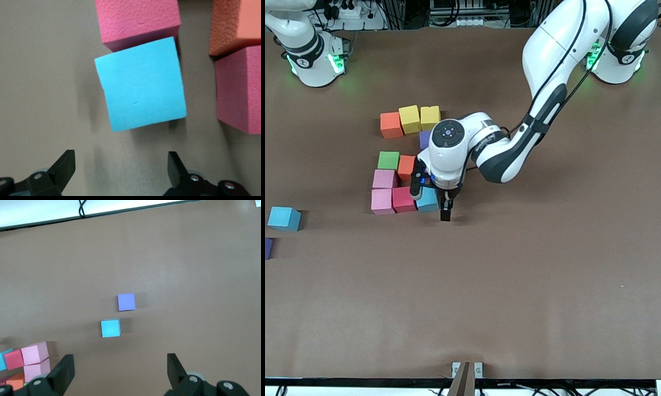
Prompt: From this vantage point, how far off is the light blue block at pixel x=143, y=83?
Response: approximately 11.8 centimetres

Prompt: Tell me the distance from the camera to the red block at pixel x=138, y=20.
Response: approximately 11.5 centimetres

Prompt: How far off is the spot at pixel x=47, y=109 from whoever took this picture?
Response: approximately 19.4 centimetres

Prompt: Figure out the depth difference between the spot at pixel x=87, y=103 and the closer spot at pixel x=101, y=34
Response: approximately 6.8 centimetres

Prompt: The spot at pixel x=243, y=144 and the spot at pixel x=226, y=70: which is further from the camera?
Response: the spot at pixel x=243, y=144

Prompt: Between the spot at pixel x=226, y=70 and the spot at pixel x=87, y=103, what's the distance?
Response: approximately 14.7 centimetres

